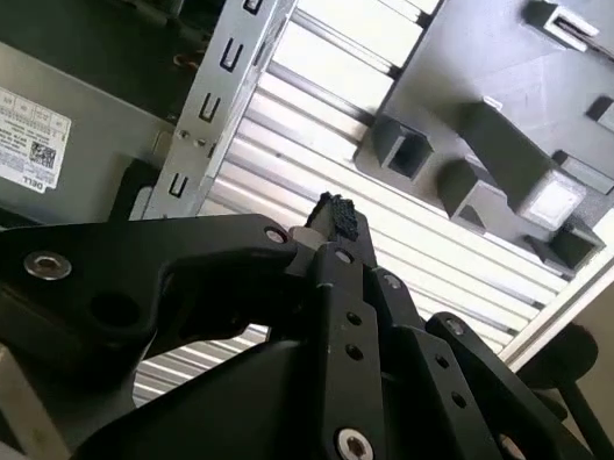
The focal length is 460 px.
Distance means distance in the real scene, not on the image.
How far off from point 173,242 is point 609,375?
1.99 m

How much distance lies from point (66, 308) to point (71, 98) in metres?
0.16

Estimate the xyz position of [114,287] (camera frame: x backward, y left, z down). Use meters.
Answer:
(-0.073, 0.030, 0.009)

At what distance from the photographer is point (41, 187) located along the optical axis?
21.9cm

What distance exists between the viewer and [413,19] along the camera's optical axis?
317mm

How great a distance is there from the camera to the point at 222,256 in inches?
3.73

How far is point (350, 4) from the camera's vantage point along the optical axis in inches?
12.35

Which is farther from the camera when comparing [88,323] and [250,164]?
[250,164]

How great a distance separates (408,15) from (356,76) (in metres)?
0.05

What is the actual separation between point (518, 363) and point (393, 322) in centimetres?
45.2

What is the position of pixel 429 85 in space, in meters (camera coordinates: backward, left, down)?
(-0.334, -0.090, -0.106)

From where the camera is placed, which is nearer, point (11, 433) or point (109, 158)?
point (11, 433)

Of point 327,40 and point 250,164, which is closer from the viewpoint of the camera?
point 327,40

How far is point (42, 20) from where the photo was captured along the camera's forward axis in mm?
224

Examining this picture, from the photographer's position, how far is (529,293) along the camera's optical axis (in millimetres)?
437

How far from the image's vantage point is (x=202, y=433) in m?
0.06

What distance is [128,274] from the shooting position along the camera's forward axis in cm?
7.6

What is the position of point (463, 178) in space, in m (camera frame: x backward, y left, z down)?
(-0.349, -0.120, -0.040)

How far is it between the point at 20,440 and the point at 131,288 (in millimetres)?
26

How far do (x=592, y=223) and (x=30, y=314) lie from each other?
43.2 cm

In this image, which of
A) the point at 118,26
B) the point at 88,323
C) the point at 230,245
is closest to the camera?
the point at 88,323

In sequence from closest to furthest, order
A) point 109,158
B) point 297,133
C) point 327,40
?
point 109,158 < point 327,40 < point 297,133

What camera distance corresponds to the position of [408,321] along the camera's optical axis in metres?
0.11
